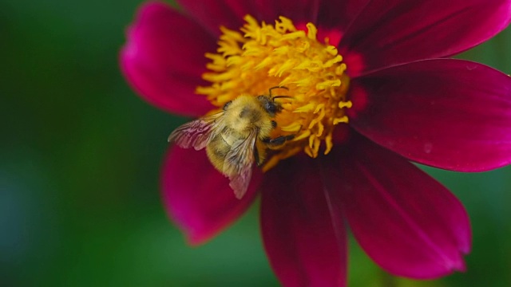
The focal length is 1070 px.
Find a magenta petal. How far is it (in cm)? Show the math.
Location: (402, 213)
Opposite edges: (343, 154), (455, 269)
Span in pixels = √((455 - 343)² + (269 - 154)²) = 161 px
True span ≈ 2.3 cm
Depth = focal length × true span / span in pixels = 1070 × 2.3 / 161 = 15.3 cm
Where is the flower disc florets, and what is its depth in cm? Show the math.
Location: (287, 70)
Opposite edges: (220, 29), (345, 123)
Span in pixels = √((345 - 220)² + (123 - 29)²) = 156 px
True span ≈ 2.4 cm
Depth = focal length × true span / span in pixels = 1070 × 2.4 / 156 = 16.5 cm
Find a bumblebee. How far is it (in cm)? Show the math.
Location: (235, 136)
Opposite edges: (179, 146), (287, 96)
Span in pixels = √((287 - 179)² + (146 - 96)²) = 119 px
True span ≈ 1.7 cm
Depth = focal length × true span / span in pixels = 1070 × 1.7 / 119 = 15.3 cm
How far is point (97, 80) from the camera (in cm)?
21.4
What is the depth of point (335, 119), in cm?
16.2
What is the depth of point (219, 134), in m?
0.158
